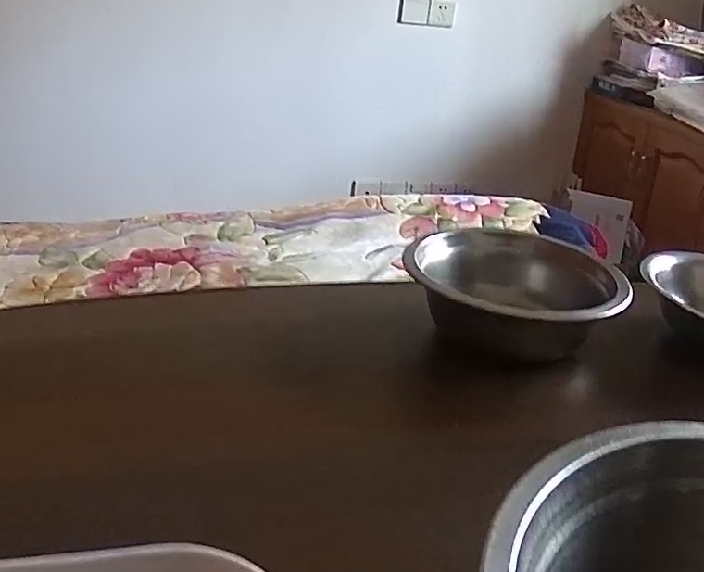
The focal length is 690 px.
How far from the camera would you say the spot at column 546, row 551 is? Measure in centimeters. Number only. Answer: 17.6
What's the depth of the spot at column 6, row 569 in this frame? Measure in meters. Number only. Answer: 0.178
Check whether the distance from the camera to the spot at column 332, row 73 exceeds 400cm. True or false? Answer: False.
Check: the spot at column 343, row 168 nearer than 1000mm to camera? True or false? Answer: False.
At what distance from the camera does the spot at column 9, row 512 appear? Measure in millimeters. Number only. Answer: 245
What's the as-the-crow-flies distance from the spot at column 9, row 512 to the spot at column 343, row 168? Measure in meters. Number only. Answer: 1.970
